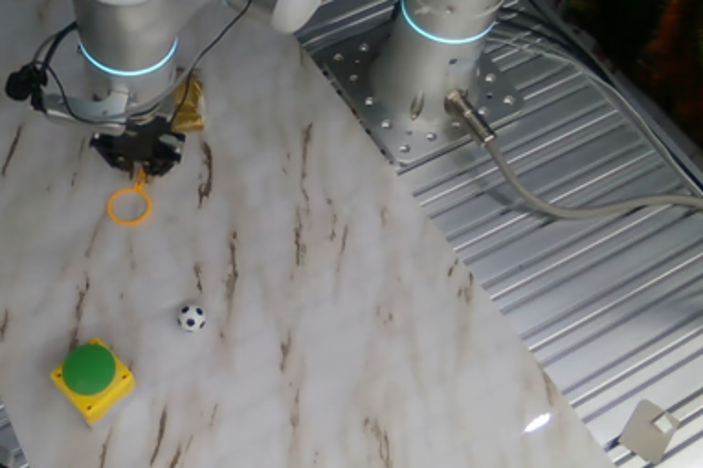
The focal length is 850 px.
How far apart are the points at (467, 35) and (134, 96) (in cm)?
45.9
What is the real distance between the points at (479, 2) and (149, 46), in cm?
44.9
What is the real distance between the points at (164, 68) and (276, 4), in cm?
13.9
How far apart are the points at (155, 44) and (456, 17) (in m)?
0.430
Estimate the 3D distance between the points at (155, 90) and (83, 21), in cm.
12.4
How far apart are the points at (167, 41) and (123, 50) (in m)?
0.049
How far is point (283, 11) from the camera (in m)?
0.814
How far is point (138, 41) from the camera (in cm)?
80.2
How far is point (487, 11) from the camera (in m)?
1.056
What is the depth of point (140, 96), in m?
0.894
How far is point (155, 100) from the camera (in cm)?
91.3
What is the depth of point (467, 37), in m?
1.085
